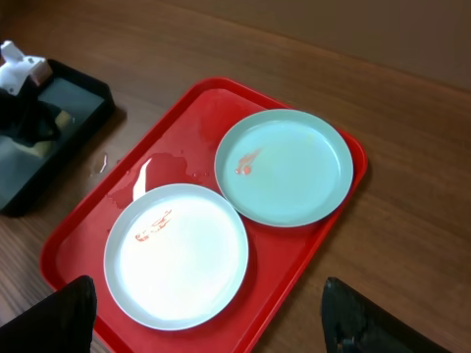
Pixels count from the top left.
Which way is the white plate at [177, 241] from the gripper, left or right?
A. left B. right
A
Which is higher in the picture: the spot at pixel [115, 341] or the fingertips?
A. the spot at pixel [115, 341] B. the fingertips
B
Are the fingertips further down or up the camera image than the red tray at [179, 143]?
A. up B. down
B
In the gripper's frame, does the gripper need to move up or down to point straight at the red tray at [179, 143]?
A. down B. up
A
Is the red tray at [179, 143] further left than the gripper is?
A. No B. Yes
B
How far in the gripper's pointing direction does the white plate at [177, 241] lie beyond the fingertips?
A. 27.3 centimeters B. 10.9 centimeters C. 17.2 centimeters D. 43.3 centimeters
A
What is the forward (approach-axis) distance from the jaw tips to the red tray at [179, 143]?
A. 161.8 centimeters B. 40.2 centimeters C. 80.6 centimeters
B
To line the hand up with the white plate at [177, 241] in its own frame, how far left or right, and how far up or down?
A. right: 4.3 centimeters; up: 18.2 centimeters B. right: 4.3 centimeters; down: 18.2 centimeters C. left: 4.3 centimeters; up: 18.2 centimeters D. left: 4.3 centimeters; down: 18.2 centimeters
D
